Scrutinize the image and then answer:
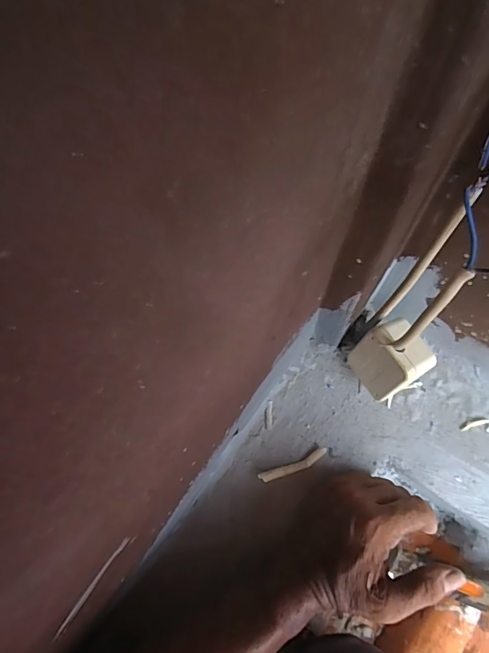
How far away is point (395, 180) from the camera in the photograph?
22.8cm

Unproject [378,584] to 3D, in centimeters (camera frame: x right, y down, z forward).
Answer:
(10.7, 20.6, 32.3)

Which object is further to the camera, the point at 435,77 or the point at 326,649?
the point at 326,649

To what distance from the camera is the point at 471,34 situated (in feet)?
0.52

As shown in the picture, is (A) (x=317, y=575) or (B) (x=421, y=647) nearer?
(A) (x=317, y=575)

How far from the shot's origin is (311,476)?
41.9cm

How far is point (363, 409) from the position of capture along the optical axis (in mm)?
435

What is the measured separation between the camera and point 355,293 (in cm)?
33.8

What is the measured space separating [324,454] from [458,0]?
373 mm

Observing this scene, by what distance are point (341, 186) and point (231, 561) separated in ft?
1.14

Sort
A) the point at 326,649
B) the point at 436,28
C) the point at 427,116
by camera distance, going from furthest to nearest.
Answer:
1. the point at 326,649
2. the point at 427,116
3. the point at 436,28

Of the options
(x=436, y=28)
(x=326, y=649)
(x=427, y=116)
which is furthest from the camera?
(x=326, y=649)

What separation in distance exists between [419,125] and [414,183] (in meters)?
0.04

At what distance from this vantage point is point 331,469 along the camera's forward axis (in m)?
0.42

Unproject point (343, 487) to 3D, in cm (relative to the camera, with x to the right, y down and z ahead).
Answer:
(9.1, 14.8, 37.1)

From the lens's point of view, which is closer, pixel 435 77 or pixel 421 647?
pixel 435 77

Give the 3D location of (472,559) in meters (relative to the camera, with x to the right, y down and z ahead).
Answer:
(0.243, 0.248, 0.430)

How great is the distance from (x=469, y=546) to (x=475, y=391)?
16.8cm

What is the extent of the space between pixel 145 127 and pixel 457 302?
1.314ft

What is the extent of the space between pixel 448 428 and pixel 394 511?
0.13m

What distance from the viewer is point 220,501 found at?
1.354ft

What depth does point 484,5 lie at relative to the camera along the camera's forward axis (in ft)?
0.49

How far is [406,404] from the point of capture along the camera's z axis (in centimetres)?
43.2
